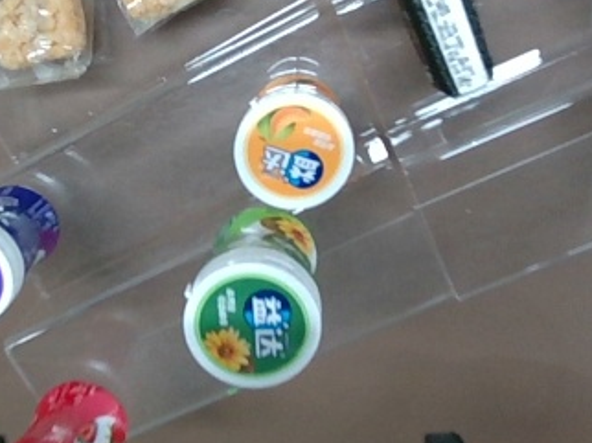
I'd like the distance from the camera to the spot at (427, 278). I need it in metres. around 0.519 metres
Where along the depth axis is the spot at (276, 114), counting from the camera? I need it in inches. around 12.5 inches
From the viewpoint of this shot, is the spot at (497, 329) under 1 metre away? yes
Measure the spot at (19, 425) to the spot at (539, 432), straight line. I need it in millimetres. around 410 millimetres
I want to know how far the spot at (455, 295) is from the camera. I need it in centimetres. around 52.1 centimetres
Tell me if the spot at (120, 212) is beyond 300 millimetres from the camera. yes
